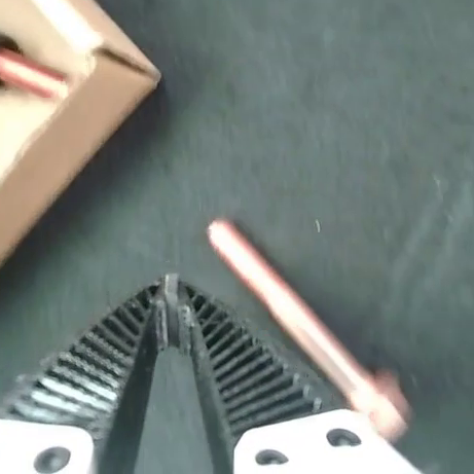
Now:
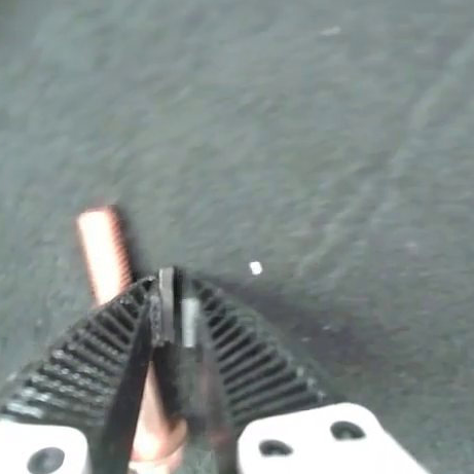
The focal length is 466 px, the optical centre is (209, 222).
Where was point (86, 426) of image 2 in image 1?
on the gripper
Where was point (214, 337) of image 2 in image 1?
on the gripper
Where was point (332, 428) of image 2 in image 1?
on the gripper
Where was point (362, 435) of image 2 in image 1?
on the gripper
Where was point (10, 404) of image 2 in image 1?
on the gripper
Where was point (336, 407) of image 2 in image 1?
on the gripper
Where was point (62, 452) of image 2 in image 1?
on the gripper
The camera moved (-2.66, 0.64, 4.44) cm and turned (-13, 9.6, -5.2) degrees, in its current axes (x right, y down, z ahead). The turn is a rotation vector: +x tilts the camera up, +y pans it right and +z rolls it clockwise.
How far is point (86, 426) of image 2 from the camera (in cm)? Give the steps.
Same point in image 1: it moves with the camera, so can't triangulate
Estimated depth ≈ 7.7 cm
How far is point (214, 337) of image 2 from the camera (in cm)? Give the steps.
Same point in image 1: it moves with the camera, so can't triangulate
Estimated depth ≈ 10.0 cm
